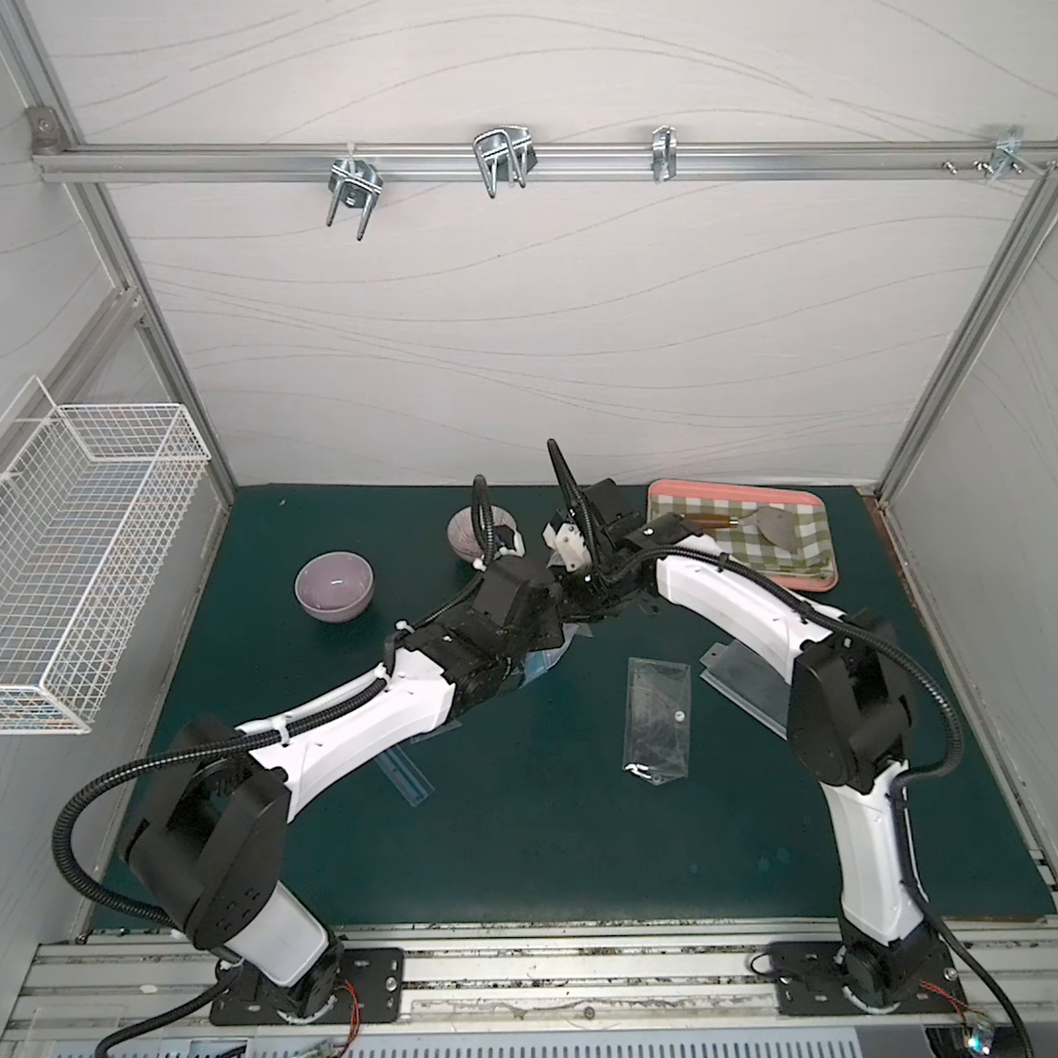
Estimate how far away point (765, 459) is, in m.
1.22
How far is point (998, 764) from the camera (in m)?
0.96
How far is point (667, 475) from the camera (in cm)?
123.9
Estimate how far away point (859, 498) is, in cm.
124.3
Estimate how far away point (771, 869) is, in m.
0.83
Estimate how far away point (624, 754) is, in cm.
92.3
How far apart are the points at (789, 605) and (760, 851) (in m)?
0.42
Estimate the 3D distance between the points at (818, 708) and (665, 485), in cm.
73.8
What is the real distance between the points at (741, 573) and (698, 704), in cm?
39.4
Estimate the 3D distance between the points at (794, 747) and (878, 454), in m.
0.82
